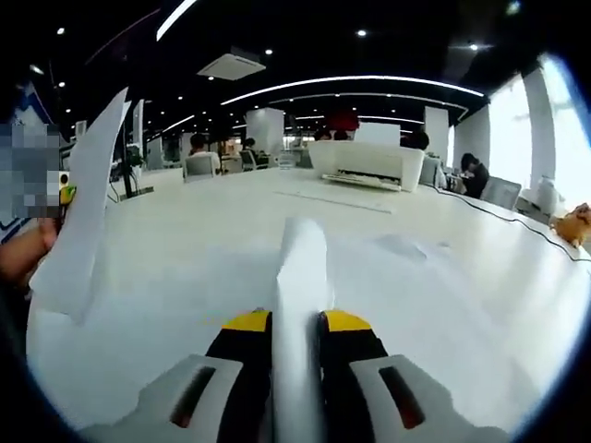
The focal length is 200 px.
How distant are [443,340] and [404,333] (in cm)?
3.3

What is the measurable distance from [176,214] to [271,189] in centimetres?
26.6

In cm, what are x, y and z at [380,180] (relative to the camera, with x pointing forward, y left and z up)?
(64.2, -30.6, 15.9)

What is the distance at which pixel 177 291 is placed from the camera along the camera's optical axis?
0.455 ft

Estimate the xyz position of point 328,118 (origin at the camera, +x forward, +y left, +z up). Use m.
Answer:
(2.821, -0.531, 1.732)

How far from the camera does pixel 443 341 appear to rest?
8.6cm

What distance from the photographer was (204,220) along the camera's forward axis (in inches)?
11.93

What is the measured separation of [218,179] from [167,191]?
230 mm

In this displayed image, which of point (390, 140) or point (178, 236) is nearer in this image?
point (178, 236)

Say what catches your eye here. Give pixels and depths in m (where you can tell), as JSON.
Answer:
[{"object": "white table", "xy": [194, 249], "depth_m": 0.210}, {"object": "white paper sheet", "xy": [300, 268]}, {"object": "white printer", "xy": [367, 161], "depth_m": 0.623}, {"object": "cable", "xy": [504, 217]}]

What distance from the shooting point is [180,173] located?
1.785m

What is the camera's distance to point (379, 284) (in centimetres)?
15.4

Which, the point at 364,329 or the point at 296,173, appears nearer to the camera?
the point at 364,329

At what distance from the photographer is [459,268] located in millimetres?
163

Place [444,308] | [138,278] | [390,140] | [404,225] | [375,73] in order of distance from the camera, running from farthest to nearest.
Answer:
[375,73] → [390,140] → [404,225] → [138,278] → [444,308]

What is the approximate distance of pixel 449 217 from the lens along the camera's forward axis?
1.103 ft

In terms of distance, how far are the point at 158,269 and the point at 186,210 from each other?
218mm

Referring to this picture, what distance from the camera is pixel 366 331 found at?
0.248ft
